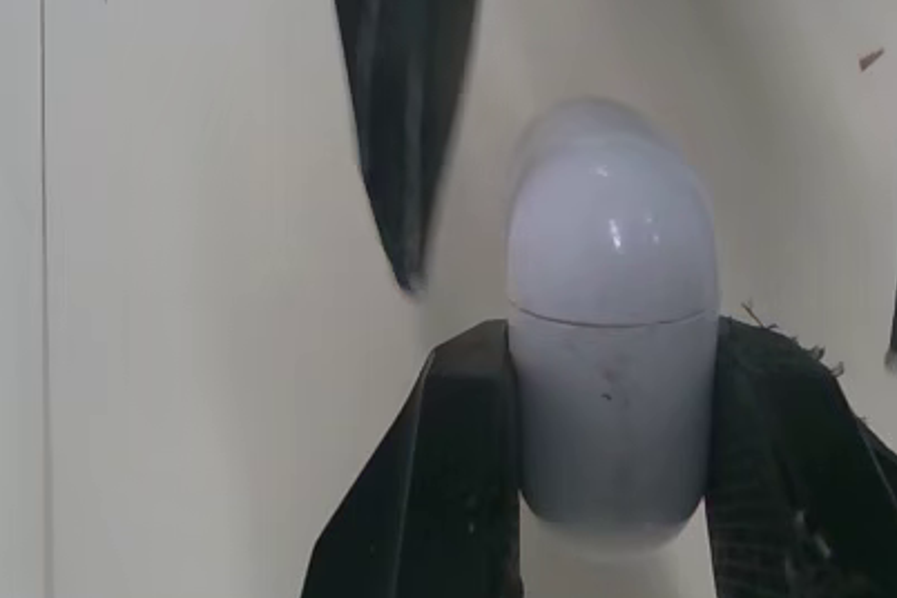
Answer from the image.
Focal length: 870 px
the earbud case located at (601, 382) long side: 42 millimetres.
the earbud case located at (601, 382)_width: 19 millimetres.
depth reading for the earbud case located at (601, 382): 76 millimetres.
